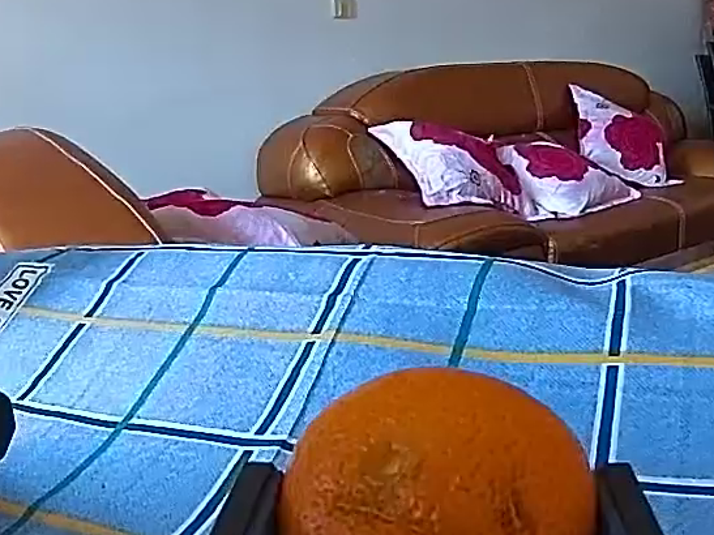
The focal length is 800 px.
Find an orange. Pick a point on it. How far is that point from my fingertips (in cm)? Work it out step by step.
Where the fingertips would meet: at (436, 495), depth ~ 12.9 cm
Orange: at (437, 497), depth ~ 9.7 cm
Ahead = object depth - fingertip depth = 9.7 - 12.9 = -3.2 cm
Right of the fingertips ~ 0.0 cm
Down from the fingertips ~ -0.9 cm
Total distance = sqrt(ahead**2 + right**2 + down**2) = sqrt((-3.2)**2 + 0.0**2 + (-0.9)**2) = 3.3 cm
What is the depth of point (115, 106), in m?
2.349
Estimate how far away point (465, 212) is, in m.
2.262
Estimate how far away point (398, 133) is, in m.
2.514
